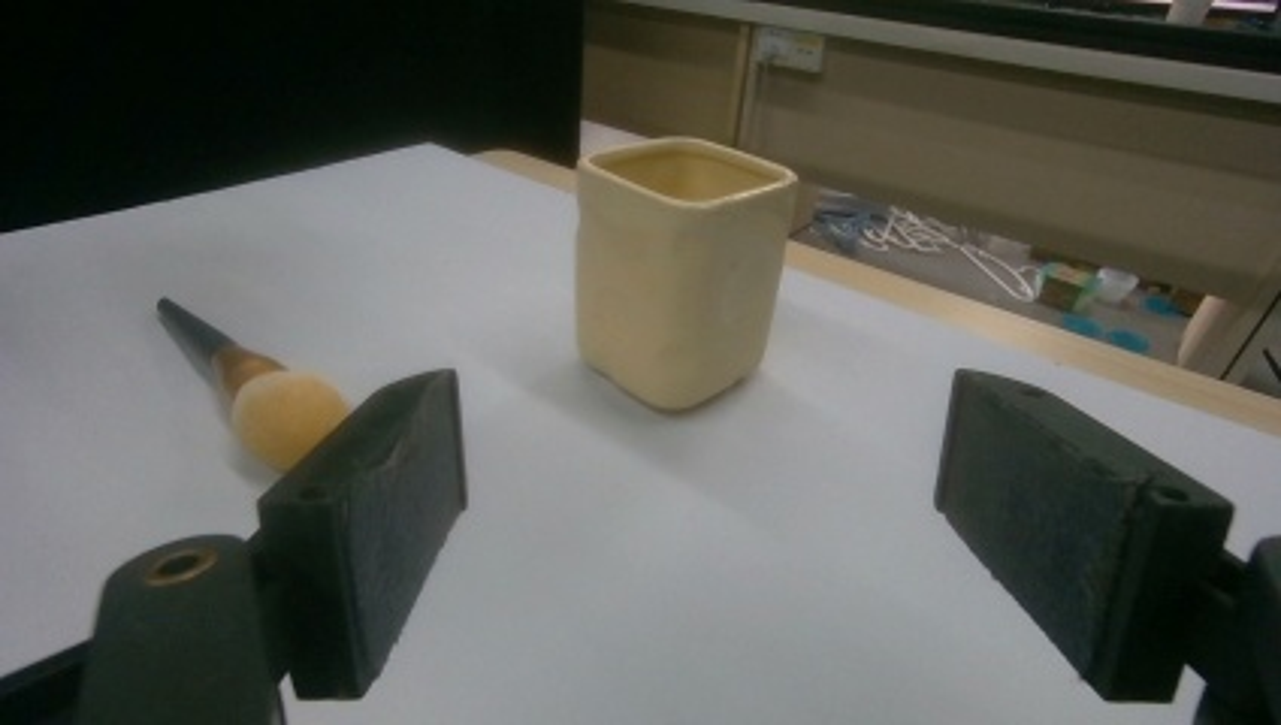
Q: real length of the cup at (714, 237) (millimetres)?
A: It's 137 millimetres long.
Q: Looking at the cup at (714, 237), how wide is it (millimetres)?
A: I'd estimate 97 millimetres.
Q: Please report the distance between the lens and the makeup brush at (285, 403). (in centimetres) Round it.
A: Around 27 centimetres.
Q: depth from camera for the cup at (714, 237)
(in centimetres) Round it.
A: That's 27 centimetres.
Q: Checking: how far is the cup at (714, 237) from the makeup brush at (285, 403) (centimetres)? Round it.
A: I get 19 centimetres.
